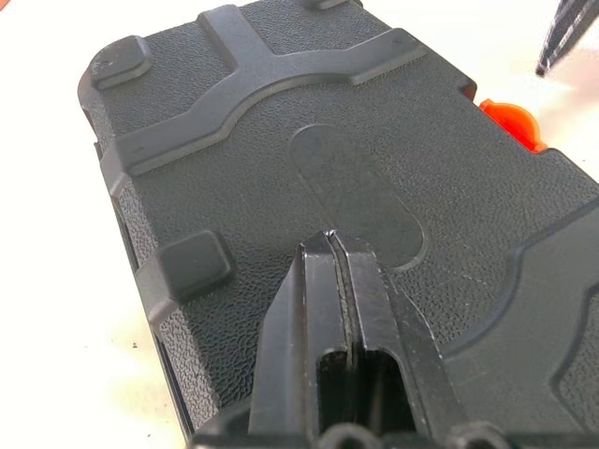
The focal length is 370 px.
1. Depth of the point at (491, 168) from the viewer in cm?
12.8 cm
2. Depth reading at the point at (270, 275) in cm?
11.1 cm
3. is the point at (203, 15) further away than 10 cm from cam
yes
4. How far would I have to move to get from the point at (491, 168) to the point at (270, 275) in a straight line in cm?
8.5 cm
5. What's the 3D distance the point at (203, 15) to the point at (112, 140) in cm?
7.7 cm
